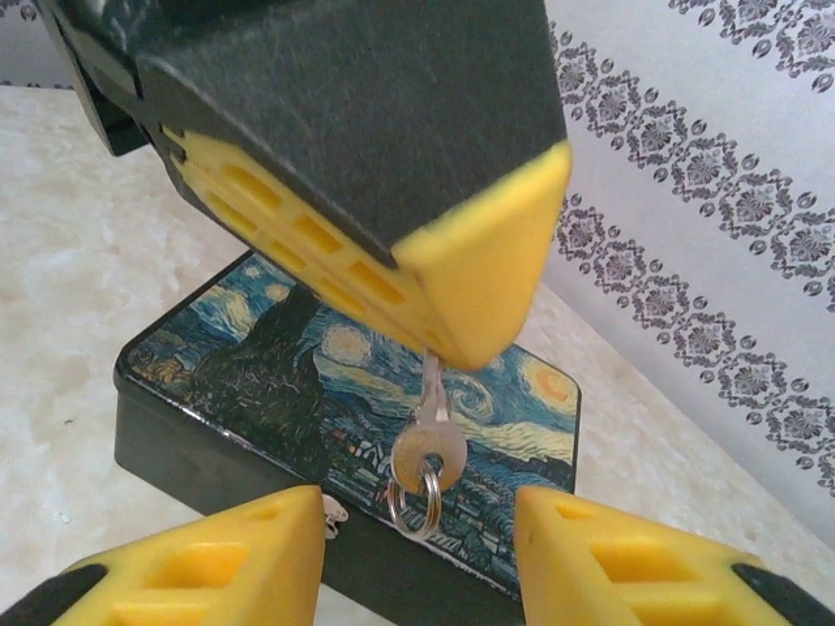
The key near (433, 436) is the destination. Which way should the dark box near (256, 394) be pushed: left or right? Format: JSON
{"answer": "right"}
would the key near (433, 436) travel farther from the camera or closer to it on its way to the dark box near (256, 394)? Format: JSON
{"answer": "farther"}
